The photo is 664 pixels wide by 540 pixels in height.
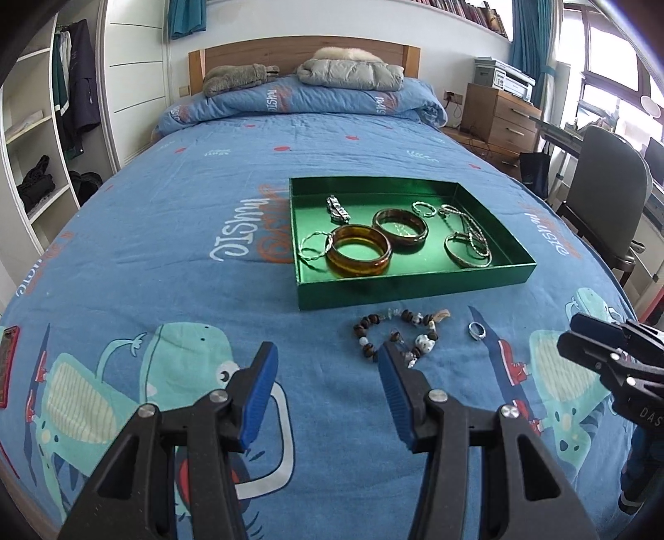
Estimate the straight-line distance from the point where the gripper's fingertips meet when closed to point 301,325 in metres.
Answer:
0.095

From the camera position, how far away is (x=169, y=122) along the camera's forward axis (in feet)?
3.065

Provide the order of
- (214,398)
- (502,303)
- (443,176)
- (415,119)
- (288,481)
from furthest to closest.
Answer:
(415,119)
(443,176)
(502,303)
(288,481)
(214,398)

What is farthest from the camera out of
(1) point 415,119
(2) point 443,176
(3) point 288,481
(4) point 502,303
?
(1) point 415,119

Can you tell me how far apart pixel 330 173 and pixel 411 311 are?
0.327 meters

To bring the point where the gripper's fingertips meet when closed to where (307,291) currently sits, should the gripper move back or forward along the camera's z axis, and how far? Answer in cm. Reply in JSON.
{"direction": "forward", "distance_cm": 8.3}

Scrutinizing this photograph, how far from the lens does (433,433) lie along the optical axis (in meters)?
0.063

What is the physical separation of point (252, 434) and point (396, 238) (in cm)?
26.5

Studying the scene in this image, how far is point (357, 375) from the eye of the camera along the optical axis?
192 mm

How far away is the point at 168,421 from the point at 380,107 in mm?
1398

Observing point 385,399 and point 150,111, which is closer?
point 385,399

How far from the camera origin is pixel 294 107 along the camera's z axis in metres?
1.033

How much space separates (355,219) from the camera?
0.337 meters

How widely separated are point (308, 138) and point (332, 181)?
403mm

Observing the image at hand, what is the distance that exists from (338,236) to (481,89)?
1.918m

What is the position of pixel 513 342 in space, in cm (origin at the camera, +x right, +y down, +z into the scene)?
(19.0, 6.5, 20.7)

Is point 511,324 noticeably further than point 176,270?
No

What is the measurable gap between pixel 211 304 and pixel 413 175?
475 mm

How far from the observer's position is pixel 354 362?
0.653ft

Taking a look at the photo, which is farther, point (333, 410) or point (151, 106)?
point (151, 106)

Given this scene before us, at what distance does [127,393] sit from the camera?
0.526ft

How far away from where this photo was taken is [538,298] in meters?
0.249

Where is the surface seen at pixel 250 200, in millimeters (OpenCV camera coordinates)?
(-122, -125, 375)

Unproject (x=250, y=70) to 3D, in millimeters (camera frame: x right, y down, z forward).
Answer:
(-400, -1065, 925)

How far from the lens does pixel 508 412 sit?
0.061m

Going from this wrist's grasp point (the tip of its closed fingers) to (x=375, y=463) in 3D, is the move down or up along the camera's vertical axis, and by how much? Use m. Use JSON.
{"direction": "down", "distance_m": 0.096}

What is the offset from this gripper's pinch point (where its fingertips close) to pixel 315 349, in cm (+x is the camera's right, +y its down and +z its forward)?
(-1.1, 2.3, 7.7)
